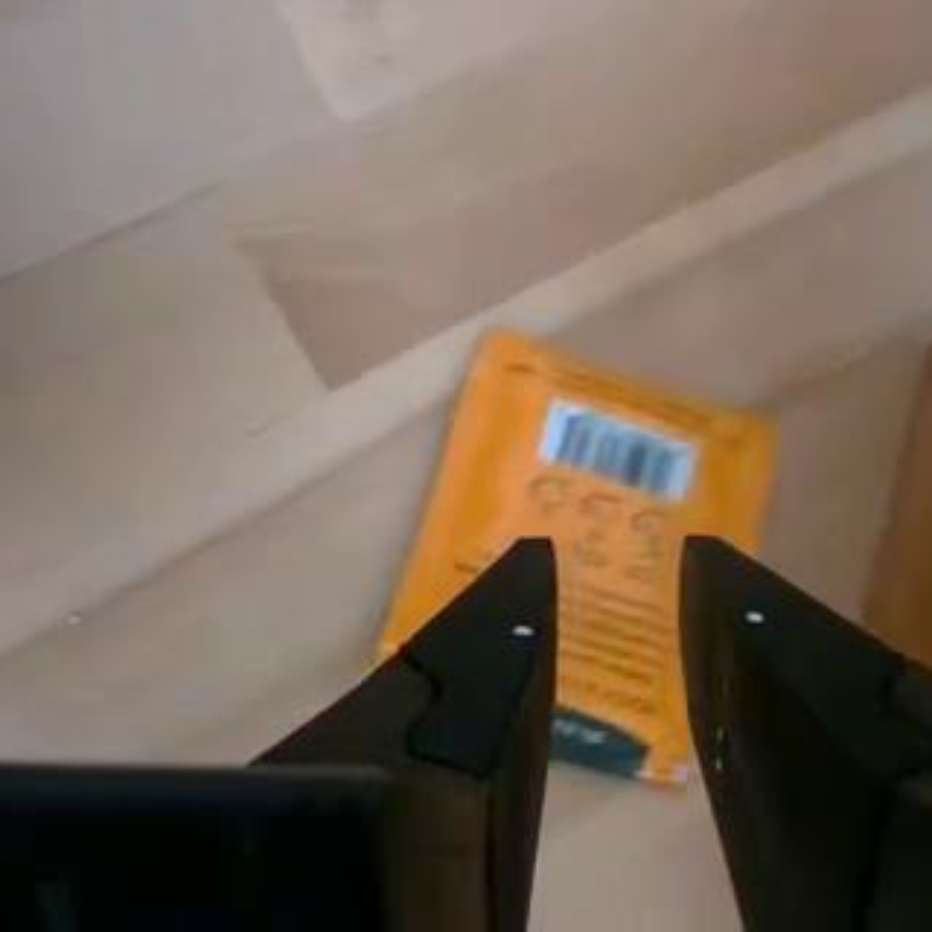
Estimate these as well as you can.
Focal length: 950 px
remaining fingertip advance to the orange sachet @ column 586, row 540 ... 2.6 inches
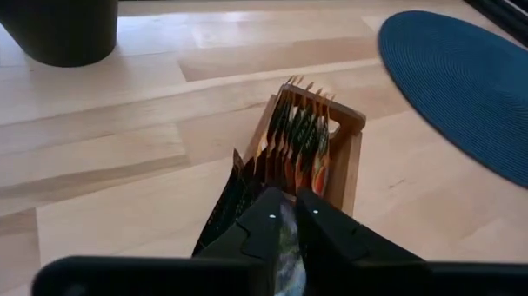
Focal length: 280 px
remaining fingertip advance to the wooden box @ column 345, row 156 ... 4.0 inches
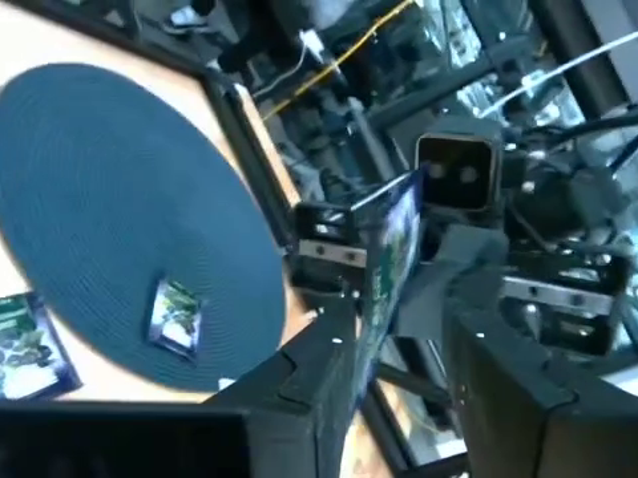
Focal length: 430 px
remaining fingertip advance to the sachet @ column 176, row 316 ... 10.3 inches
